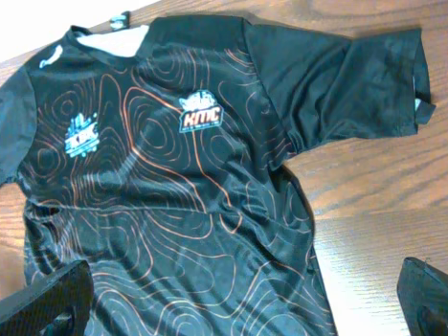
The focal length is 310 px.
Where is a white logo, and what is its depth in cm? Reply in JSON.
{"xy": [202, 114], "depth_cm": 44.1}
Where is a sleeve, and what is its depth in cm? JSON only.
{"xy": [347, 85], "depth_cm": 36.9}
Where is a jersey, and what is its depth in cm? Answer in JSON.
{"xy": [143, 142], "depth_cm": 47.4}
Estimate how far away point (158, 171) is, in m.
0.47
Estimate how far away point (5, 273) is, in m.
0.57
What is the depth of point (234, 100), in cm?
42.7
